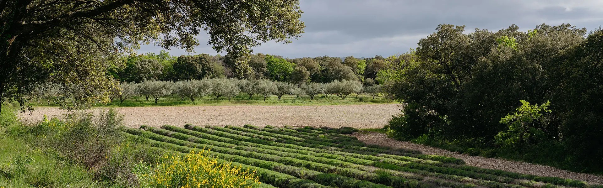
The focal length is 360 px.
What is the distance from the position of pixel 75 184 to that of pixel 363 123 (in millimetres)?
27432

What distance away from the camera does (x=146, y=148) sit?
13836 millimetres

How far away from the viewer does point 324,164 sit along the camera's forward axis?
15.1 meters

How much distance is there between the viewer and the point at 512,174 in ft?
43.4

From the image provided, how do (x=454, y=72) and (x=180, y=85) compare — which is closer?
(x=454, y=72)

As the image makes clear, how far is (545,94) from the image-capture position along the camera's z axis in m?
18.7

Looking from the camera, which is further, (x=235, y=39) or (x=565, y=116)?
(x=565, y=116)

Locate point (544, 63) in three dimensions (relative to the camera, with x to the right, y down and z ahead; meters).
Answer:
(12.39, -1.56, 18.44)

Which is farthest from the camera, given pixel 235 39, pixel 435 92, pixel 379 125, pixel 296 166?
pixel 379 125

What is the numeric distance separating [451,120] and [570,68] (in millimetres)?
7824

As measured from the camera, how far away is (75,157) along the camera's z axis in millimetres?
11711

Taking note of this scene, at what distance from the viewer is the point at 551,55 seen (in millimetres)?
18719

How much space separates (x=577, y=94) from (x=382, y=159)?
8.30m

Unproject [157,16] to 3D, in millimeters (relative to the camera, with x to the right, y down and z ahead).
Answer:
(-4712, -2533, 11844)

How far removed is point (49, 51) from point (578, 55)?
69.7ft

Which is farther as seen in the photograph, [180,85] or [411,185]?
[180,85]

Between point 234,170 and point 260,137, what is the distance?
14495 millimetres

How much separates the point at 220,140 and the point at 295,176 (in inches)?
376

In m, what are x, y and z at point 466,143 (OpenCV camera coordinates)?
(9.59, 2.91, 21.00)

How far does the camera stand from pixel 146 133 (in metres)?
22.2

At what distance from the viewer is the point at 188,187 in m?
7.73

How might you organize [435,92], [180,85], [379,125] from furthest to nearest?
1. [180,85]
2. [379,125]
3. [435,92]

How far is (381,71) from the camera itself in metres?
66.9
